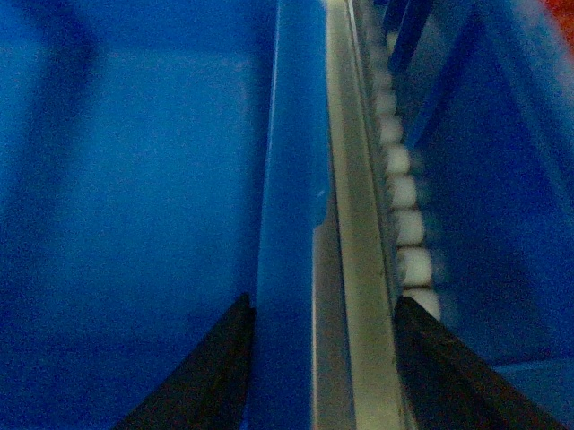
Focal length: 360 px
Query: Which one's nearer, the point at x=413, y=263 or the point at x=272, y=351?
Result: the point at x=272, y=351
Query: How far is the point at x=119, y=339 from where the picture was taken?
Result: 22.5 cm
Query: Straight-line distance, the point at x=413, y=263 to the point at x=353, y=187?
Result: 8.2 cm
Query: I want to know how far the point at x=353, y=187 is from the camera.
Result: 31.5 cm
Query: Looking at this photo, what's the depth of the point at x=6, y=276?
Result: 24.0 cm
